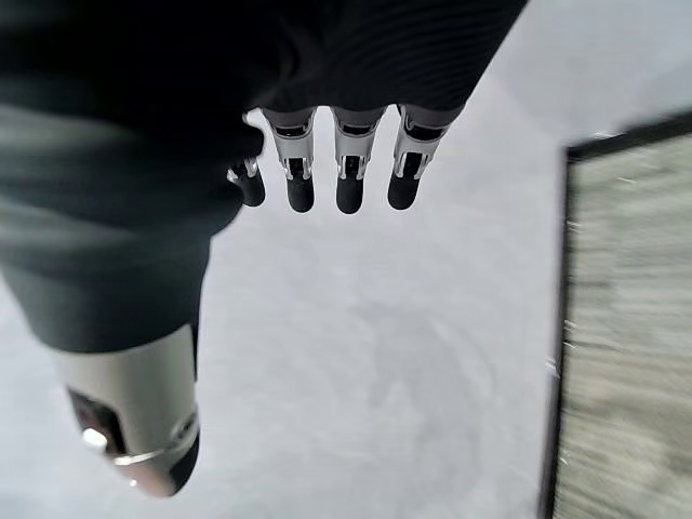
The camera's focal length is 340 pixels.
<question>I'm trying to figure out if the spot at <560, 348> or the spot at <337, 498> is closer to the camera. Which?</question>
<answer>The spot at <337, 498></answer>
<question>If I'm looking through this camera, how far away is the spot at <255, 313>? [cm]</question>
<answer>36.7 centimetres</answer>
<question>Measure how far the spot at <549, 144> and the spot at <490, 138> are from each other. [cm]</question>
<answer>20.8 centimetres</answer>
